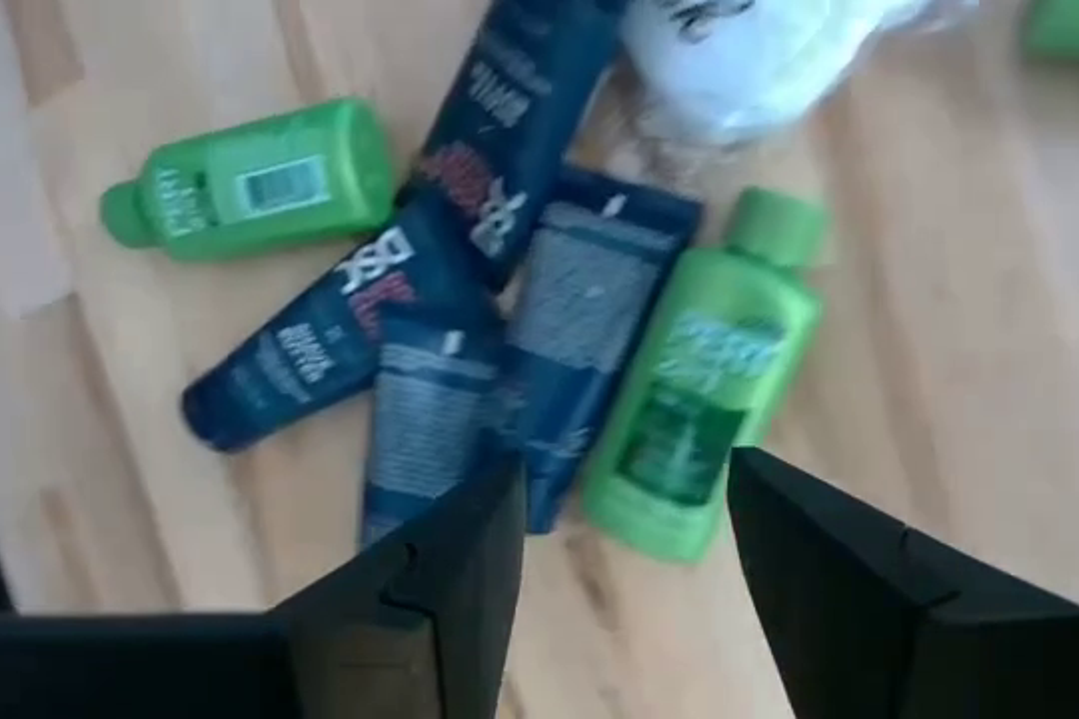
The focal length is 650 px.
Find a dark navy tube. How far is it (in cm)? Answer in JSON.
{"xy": [614, 226], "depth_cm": 17.2}
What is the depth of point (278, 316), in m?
0.198
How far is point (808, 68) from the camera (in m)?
0.143
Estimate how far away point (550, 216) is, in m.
0.176
